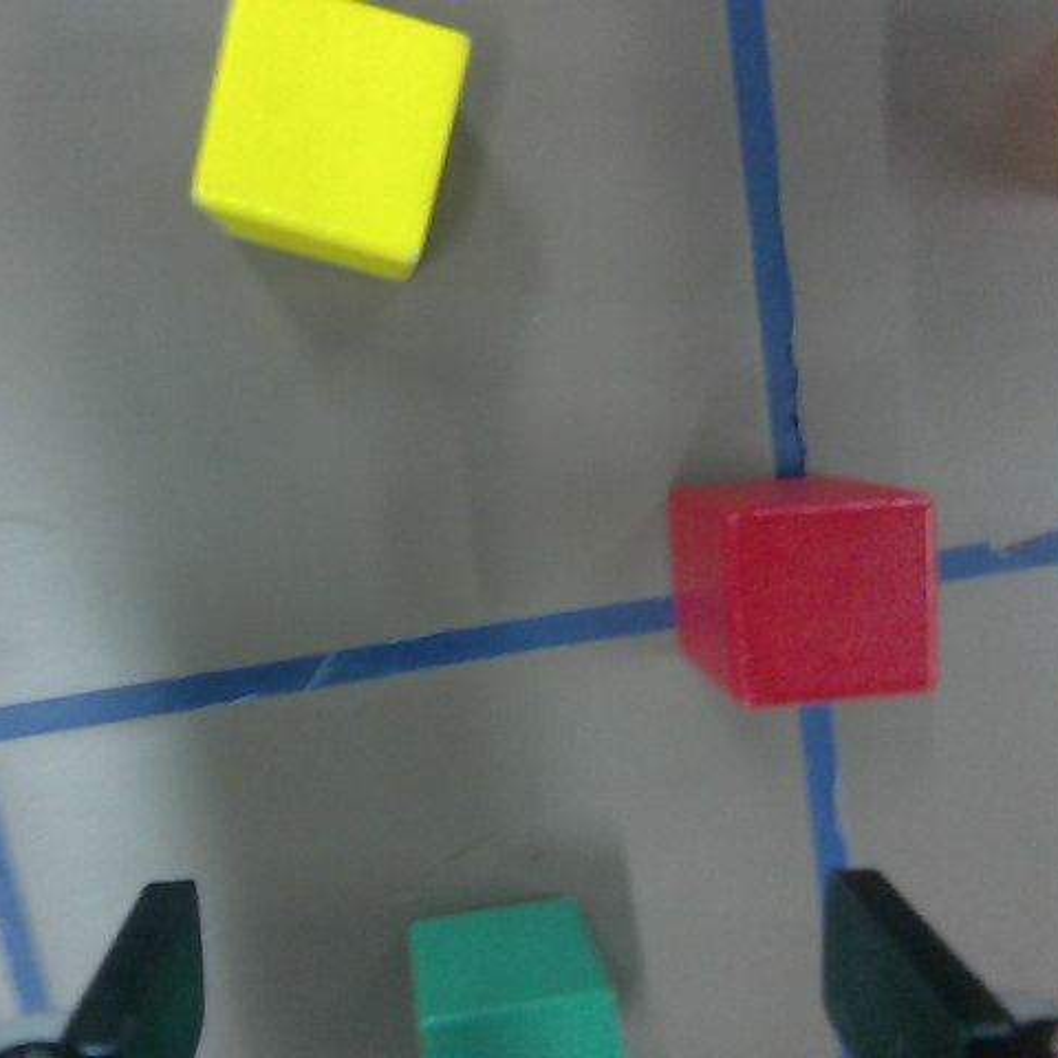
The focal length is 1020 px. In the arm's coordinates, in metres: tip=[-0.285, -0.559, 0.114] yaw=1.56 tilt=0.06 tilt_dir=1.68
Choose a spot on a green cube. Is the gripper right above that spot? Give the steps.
Green cube: pixel (510, 979)
Going straight down, the gripper lands at: (444, 691)
Error right in the picture ≈ 0.014 m
Error up in the picture ≈ -0.068 m
Picture right, in the arm's axes = (cos(yaw), sin(yaw)) = (cos(1.56), sin(1.56)) = (0.011, 1.000)
Picture up, in the arm's axes = (-sin(yaw), cos(yaw)) = (-1.000, 0.011)
Move = error right × picture right + error up × picture up = 0.014 × (0.011, 1.000) + (-0.068) × (-1.000, 0.011) = (0.068, 0.013) m
Target = tip + move = (-0.285, -0.559) + (0.068, 0.013) = (-0.217, -0.546) m
Distance to move = √(0.068² + 0.013²) = 0.069 m
Lined up (within 0.02 m)? 0.069 ≥ 0.02, so no
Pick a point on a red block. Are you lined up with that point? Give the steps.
Red block: pixel (803, 578)
Going straight down, the gripper lands at: (444, 691)
Error right in the picture ≈ 0.081 m
Error up in the picture ≈ 0.037 m
Picture right, in the arm's axes = (cos(yaw), sin(yaw)) = (cos(1.56), sin(1.56)) = (0.011, 1.000)
Picture up, in the arm's axes = (-sin(yaw), cos(yaw)) = (-1.000, 0.011)
Move = error right × picture right + error up × picture up = 0.081 × (0.011, 1.000) + 0.037 × (-1.000, 0.011) = (-0.036, 0.081) m
Target = tip + move = (-0.285, -0.559) + (-0.036, 0.081) = (-0.321, -0.478) m
Distance to move = √((-0.036)² + 0.081²) = 0.089 m
Lined up (within 0.02 m)? 0.089 ≥ 0.02, so no
